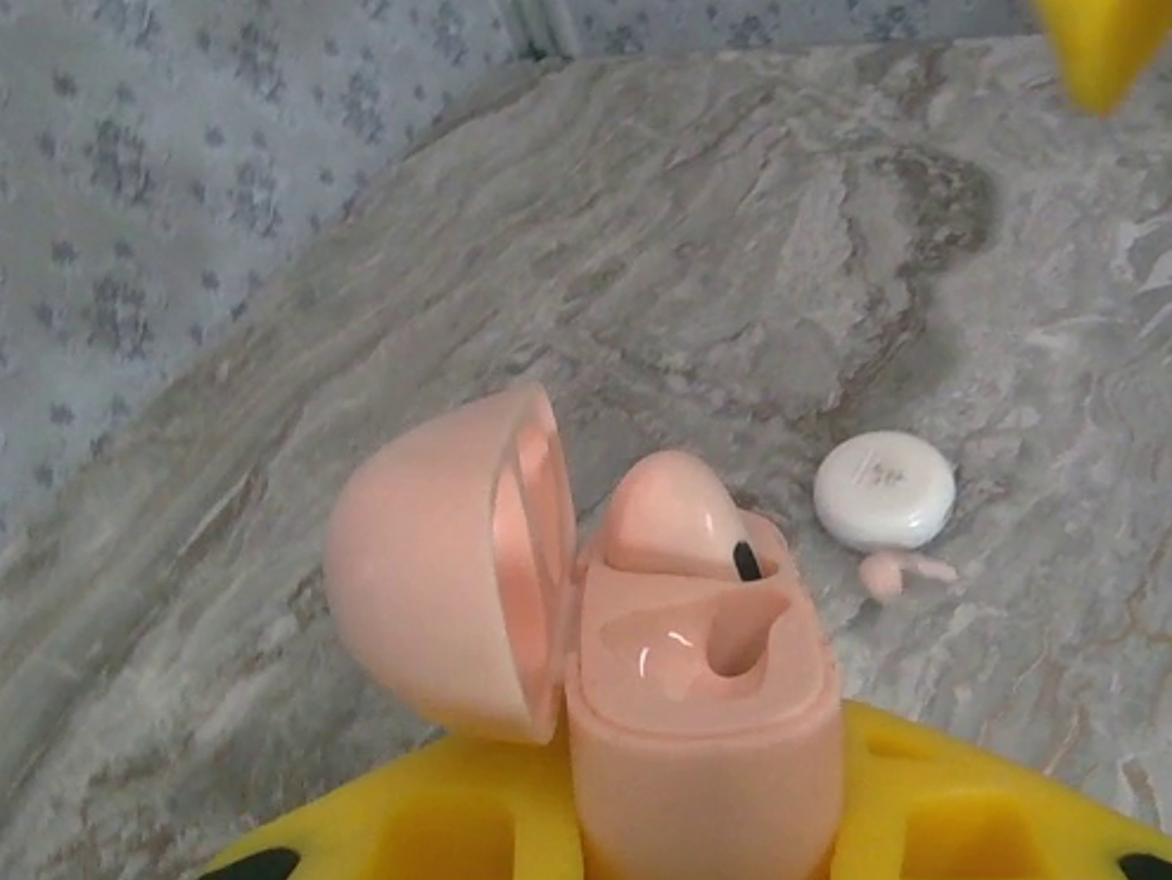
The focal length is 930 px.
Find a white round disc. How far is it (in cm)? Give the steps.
Location: (888, 492)
Endpoints: (814, 490), (954, 490)
Size in pixels = 954 − 814 = 140 px
Actual size ≈ 4.9 cm
Depth = focal length × actual size ÷ size in pixels = 930 × 4.9 ÷ 140 = 32.5 cm
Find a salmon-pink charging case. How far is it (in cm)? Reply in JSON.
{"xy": [693, 729], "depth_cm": 5.9}
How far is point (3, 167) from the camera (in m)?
0.46
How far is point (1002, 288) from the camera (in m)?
0.41
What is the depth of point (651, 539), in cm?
8.4
